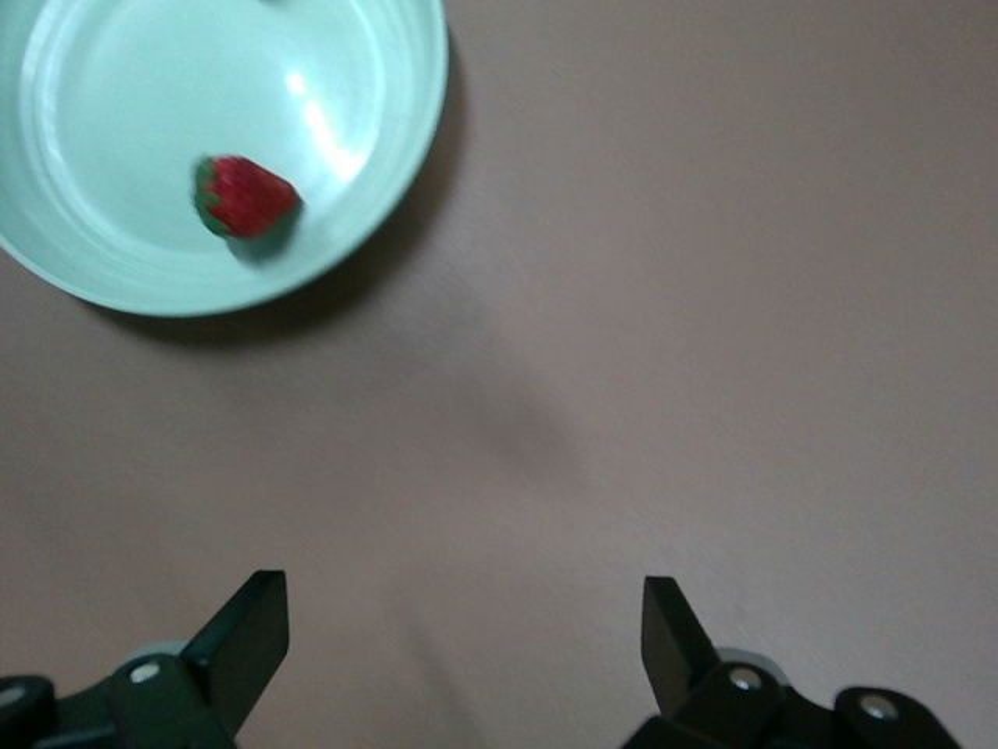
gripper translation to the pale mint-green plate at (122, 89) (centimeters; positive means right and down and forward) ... -15.0, -17.6, 10.3
